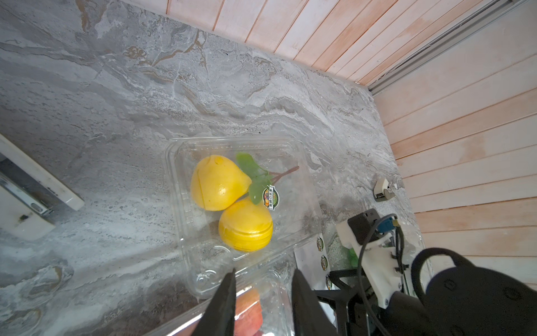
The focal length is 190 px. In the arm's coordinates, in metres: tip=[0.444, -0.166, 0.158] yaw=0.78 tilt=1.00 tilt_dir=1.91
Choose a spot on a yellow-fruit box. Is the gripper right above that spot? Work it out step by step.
Yellow-fruit box: pixel (290, 174)
Spot straight below the gripper: (191, 267)
Gap right in the picture ≈ 0.146 m
Gap up in the picture ≈ 0.133 m
Picture right, in the arm's axes = (cos(yaw), sin(yaw)) = (cos(0.78), sin(0.78)) = (0.711, 0.703)
Picture up, in the arm's axes = (-sin(yaw), cos(yaw)) = (-0.703, 0.711)
Move = gap right × picture right + gap up × picture up = 0.146 × (0.711, 0.703) + 0.133 × (-0.703, 0.711) = (0.010, 0.197) m
New position = tip + move = (0.444, -0.166) + (0.010, 0.197) = (0.454, 0.031) m
Distance to move = √(0.010² + 0.197²) = 0.197 m
Lined up (within 0.02 m)? 0.197 ≥ 0.02, so no
